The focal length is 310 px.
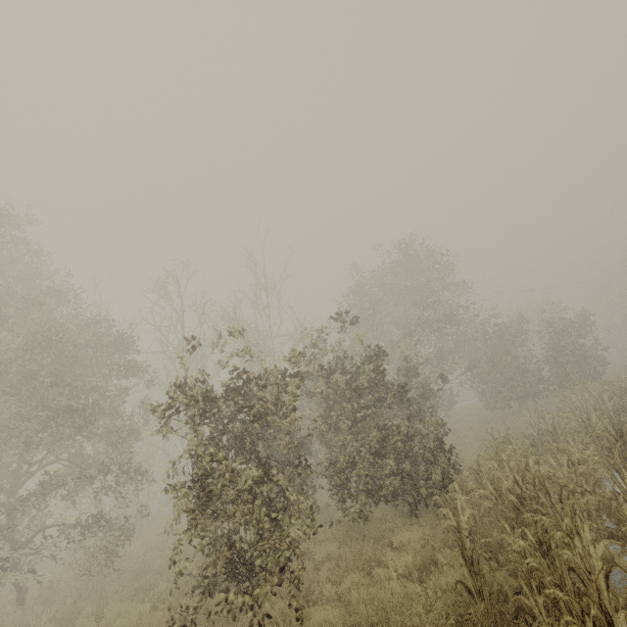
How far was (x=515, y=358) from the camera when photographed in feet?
69.3

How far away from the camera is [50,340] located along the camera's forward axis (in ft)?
33.6

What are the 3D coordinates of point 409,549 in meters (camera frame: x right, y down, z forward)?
(2.21, 5.40, 7.19)

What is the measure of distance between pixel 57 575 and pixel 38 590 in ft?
9.32

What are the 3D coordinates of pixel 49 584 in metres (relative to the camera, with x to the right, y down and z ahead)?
(-9.98, 10.24, 11.85)

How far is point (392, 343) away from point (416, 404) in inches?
306

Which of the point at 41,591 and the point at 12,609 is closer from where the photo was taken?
the point at 12,609

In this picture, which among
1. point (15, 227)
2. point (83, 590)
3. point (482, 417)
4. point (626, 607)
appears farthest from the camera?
point (482, 417)

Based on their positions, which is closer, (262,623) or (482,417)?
(262,623)

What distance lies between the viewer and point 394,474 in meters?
8.95

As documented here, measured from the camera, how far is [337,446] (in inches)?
391

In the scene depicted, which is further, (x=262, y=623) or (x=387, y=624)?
(x=387, y=624)

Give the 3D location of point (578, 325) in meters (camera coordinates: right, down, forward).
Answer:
(17.28, 0.80, 20.44)

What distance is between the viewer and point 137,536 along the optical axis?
16781 millimetres

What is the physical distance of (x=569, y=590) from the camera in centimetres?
422

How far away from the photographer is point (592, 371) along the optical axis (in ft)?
67.1

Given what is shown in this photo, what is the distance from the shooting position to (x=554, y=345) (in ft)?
65.5

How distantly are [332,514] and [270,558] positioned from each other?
638 cm

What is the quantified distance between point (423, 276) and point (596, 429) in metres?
14.1

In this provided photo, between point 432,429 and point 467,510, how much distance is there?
2.92 meters

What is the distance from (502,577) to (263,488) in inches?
168

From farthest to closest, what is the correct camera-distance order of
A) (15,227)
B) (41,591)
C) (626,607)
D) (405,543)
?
(15,227) > (41,591) > (405,543) > (626,607)

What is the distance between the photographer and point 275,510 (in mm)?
6605
